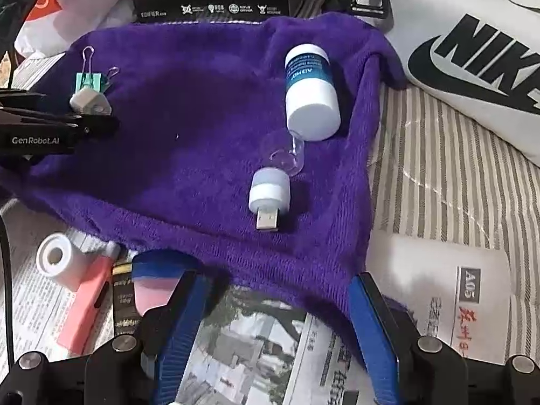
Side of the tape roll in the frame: left.
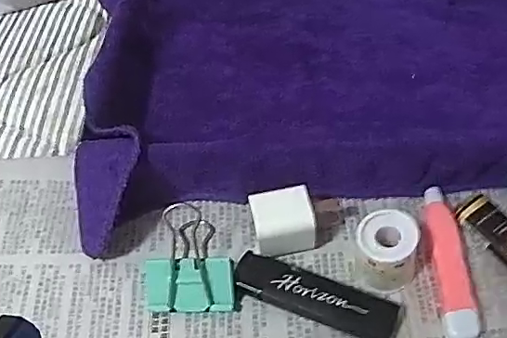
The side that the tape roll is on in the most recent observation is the right.
